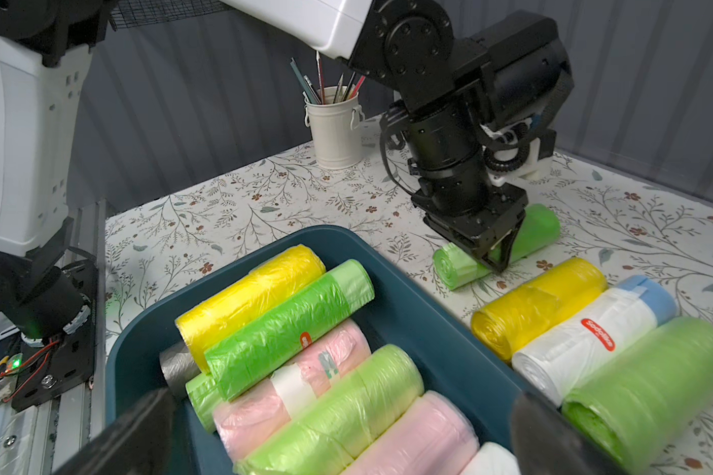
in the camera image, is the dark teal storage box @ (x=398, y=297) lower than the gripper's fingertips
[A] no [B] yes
A

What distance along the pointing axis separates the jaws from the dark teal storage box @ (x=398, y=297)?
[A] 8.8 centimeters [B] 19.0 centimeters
B

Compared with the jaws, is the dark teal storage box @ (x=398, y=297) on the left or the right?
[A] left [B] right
B

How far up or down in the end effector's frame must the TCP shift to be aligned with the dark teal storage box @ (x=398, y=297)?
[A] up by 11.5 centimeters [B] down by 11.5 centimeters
B

